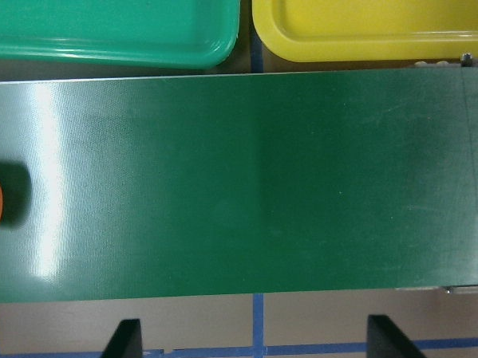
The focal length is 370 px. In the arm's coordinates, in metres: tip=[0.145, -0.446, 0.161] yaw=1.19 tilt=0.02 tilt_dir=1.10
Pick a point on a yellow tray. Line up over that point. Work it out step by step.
Yellow tray: at (305, 31)
Spot straight below the gripper: (239, 258)
Error right in the picture: about 0.059 m
Error up in the picture: about 0.167 m
Picture right, in the arm's axes = (cos(yaw), sin(yaw)) = (cos(1.19), sin(1.19)) = (0.372, 0.928)
Picture up, in the arm's axes = (-sin(yaw), cos(yaw)) = (-0.928, 0.372)
Move = error right * picture right + error up * picture up = 0.059 * (0.372, 0.928) + 0.167 * (-0.928, 0.372) = (-0.133, 0.117) m
Goal = tip + move = (0.145, -0.446) + (-0.133, 0.117) = (0.012, -0.329) m
Length of the move = sqrt((-0.133)^2 + 0.117^2) = 0.177 m
Lined up to begin with (within 0.02 m)? 0.177 >= 0.02, so no
